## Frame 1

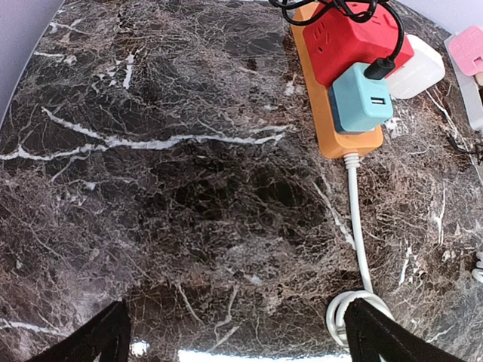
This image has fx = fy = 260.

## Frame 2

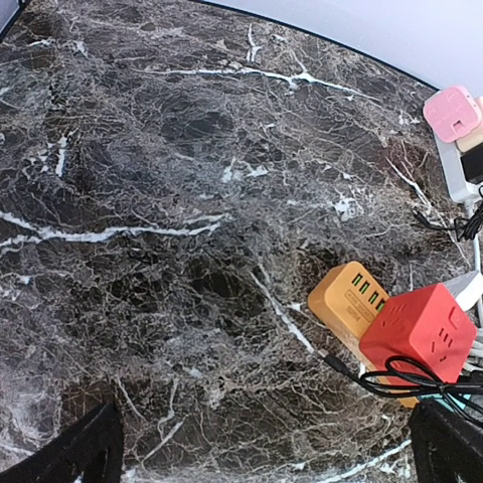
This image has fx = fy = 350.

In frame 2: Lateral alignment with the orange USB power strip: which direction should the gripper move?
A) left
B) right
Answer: B)
